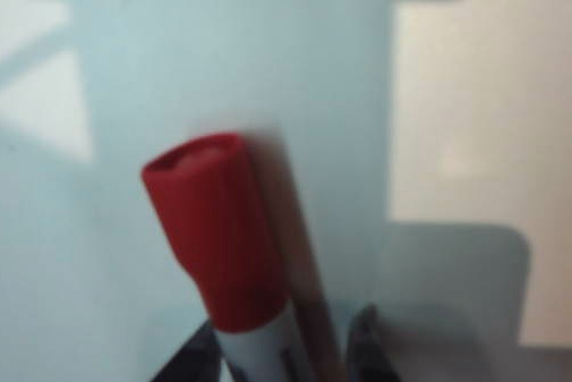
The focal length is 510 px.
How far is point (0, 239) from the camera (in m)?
0.097
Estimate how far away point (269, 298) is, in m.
0.083
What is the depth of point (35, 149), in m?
0.090
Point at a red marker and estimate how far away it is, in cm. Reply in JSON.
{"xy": [203, 188], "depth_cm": 7.3}
